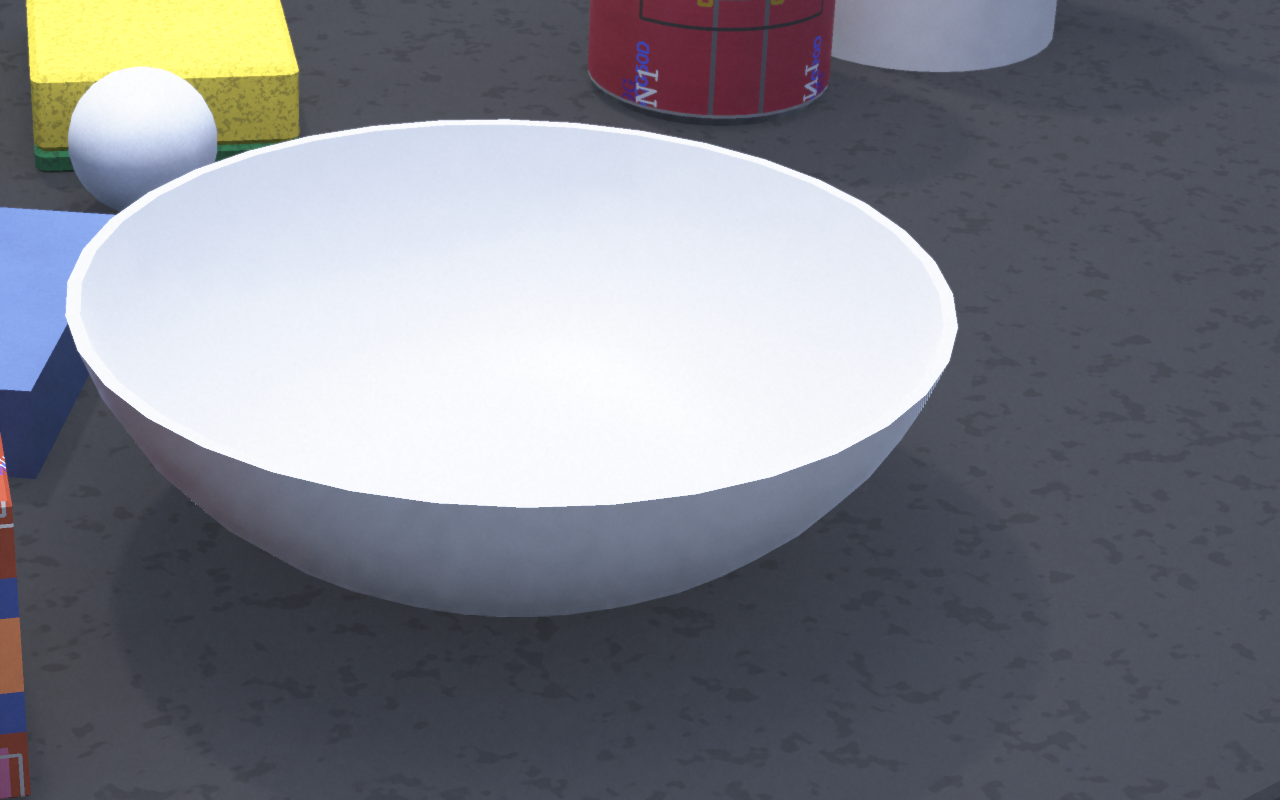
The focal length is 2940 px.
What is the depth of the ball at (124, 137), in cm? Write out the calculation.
Real span ≈ 3.8 cm
Opposite edges: (73, 164), (201, 97)
Span in pixels = √((201 − 73)² + (164 − 97)²) = 144 px
Distance from the camera = focal length × real span / span in pixels = 2940 × 3.8 / 144 = 77.6 cm
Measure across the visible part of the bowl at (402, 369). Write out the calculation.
Real span ≈ 17.6 cm
Opposite edges: (87, 369), (944, 369)
Span in pixels = 944 − 87 = 857 px
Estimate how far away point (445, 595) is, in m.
0.584
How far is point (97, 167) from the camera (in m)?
0.777
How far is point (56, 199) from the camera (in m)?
0.805
